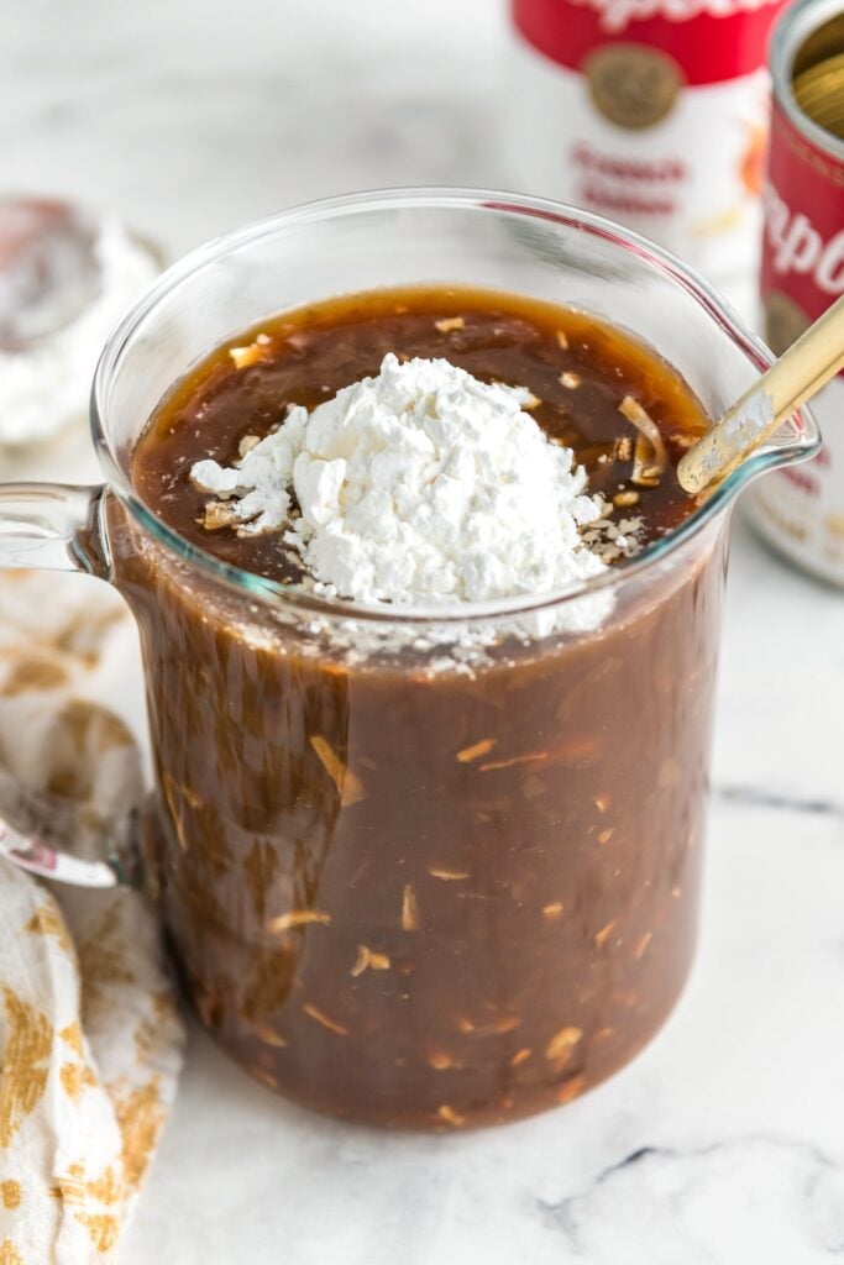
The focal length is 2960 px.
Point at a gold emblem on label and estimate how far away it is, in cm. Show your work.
Location: (633, 84)
Opposite edges: (583, 67), (676, 99)
Size in pixels = √((676 - 583)² + (99 - 67)²) = 98 px
Actual size ≈ 2.3 cm
Depth = focal length × actual size / size in pixels = 2960 × 2.3 / 98 = 69.5 cm
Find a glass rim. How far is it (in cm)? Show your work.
Location: (424, 201)
Opposite edges: (95, 424), (808, 414)
Size in pixels = √((808 - 95)² + (424 - 414)²) = 713 px
Actual size ≈ 12.5 cm
Depth = focal length × actual size / size in pixels = 2960 × 12.5 / 713 = 51.9 cm
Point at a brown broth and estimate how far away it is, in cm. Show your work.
Location: (420, 783)
Opposite edges: (394, 297), (452, 1124)
Size in pixels = √((452 - 394)² + (1124 - 297)²) = 829 px
Actual size ≈ 14.6 cm
Depth = focal length × actual size / size in pixels = 2960 × 14.6 / 829 = 52.1 cm
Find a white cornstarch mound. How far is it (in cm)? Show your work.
Location: (419, 491)
Opposite edges: (195, 465), (601, 514)
Size in pixels = √((601 - 195)² + (514 - 465)²) = 409 px
Actual size ≈ 6.8 cm
Depth = focal length × actual size / size in pixels = 2960 × 6.8 / 409 = 49.2 cm
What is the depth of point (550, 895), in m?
0.518
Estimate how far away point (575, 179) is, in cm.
73.1
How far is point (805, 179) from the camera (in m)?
0.611
